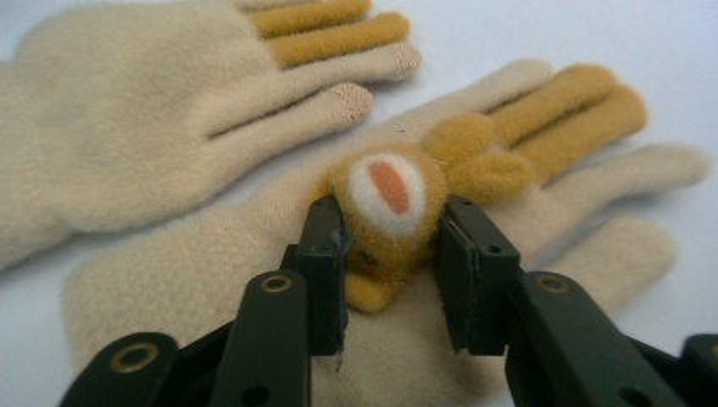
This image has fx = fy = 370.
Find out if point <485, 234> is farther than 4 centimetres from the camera yes
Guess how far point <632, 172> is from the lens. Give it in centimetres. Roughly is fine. 12 centimetres
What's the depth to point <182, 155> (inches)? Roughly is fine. 5 inches
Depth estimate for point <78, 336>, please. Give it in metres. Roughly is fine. 0.10 metres
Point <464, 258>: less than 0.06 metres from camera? no
